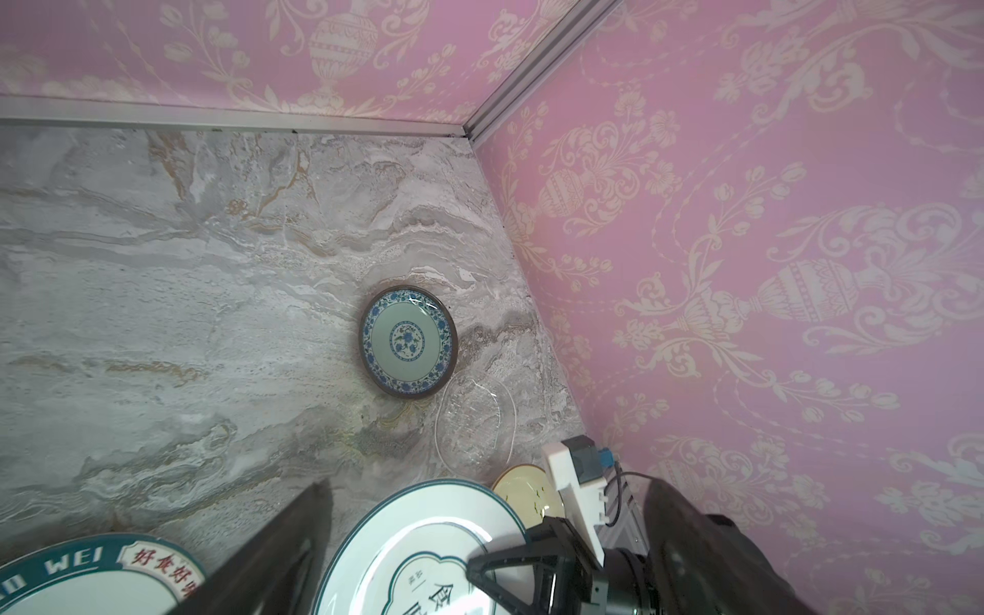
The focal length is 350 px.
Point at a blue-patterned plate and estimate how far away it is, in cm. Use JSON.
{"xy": [408, 336], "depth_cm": 49.4}
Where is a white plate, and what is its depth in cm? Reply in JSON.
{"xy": [405, 554], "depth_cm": 26.9}
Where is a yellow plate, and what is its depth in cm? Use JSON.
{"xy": [524, 488], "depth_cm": 53.7}
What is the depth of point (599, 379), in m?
0.714
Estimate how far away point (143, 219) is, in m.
0.345
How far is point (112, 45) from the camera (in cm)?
31.6
